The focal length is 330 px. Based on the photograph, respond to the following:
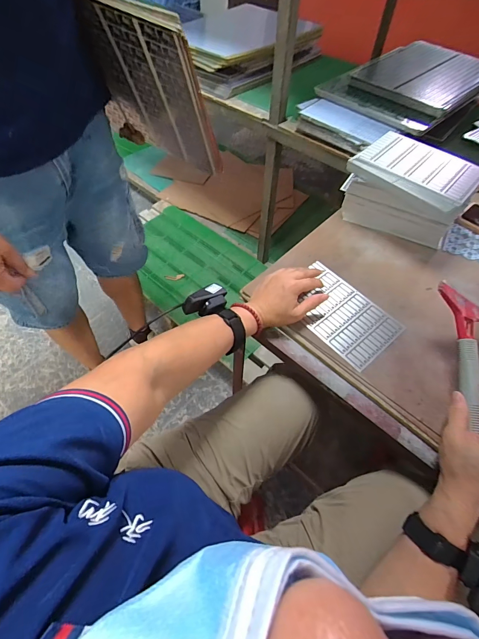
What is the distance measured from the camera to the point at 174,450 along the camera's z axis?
51.3 cm

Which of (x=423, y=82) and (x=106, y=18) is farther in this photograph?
(x=423, y=82)

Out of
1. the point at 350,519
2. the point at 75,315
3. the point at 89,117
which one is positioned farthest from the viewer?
the point at 75,315

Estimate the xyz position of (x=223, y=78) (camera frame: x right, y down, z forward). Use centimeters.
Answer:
(-5.4, -83.0, 112.8)

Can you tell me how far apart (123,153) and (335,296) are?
1633 millimetres

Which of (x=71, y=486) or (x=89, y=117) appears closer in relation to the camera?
(x=71, y=486)

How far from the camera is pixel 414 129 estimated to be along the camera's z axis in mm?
882

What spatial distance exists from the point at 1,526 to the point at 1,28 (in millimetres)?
610

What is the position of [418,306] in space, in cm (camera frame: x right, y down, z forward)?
(30.7, -2.3, 56.0)

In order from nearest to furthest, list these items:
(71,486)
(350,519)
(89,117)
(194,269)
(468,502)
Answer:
(71,486)
(468,502)
(350,519)
(89,117)
(194,269)

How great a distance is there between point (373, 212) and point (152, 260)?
104.3cm

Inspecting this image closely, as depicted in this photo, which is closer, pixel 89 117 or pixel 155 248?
pixel 89 117

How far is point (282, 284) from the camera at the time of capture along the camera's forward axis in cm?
49.8

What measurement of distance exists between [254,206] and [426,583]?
1698mm

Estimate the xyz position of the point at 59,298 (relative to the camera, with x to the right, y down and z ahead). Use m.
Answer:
(-0.459, -0.053, 0.832)

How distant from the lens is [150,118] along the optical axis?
0.720 m

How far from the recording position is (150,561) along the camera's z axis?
19.7 centimetres

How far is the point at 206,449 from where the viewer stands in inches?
20.09

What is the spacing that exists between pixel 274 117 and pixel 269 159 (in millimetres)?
140

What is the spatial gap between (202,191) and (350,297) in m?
1.486

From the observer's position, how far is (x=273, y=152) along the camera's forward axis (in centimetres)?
111.4

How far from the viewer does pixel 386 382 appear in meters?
0.467

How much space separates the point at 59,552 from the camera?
173 millimetres
